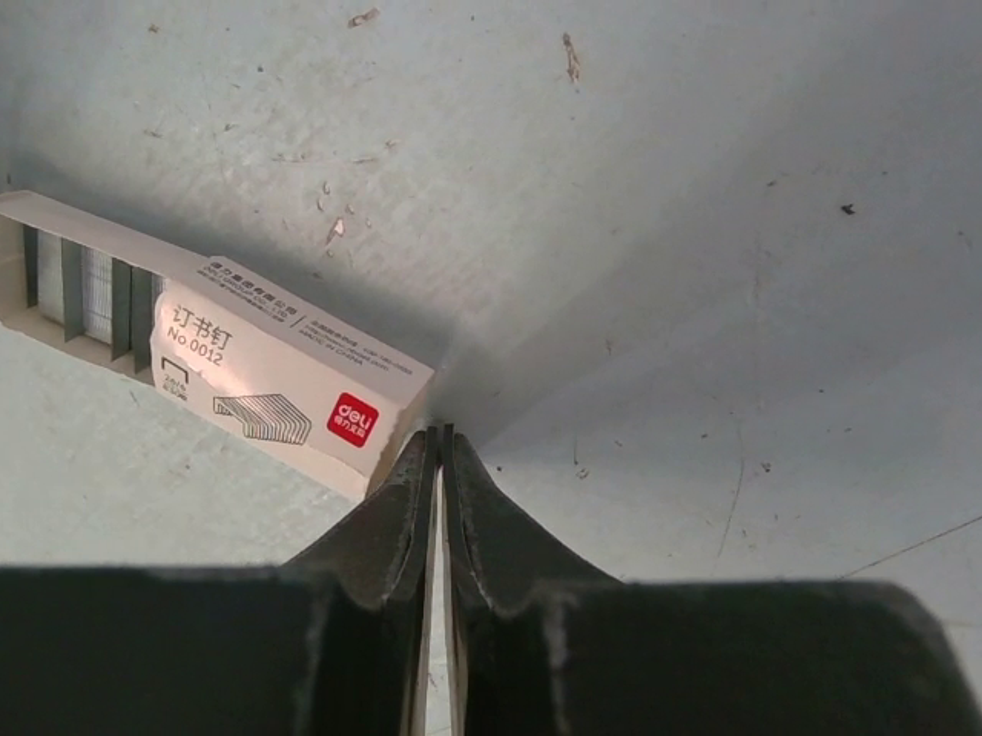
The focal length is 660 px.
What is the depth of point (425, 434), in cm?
13.6
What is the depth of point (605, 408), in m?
0.139
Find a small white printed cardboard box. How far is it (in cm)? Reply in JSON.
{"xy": [287, 376], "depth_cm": 12.8}
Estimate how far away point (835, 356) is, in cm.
12.2
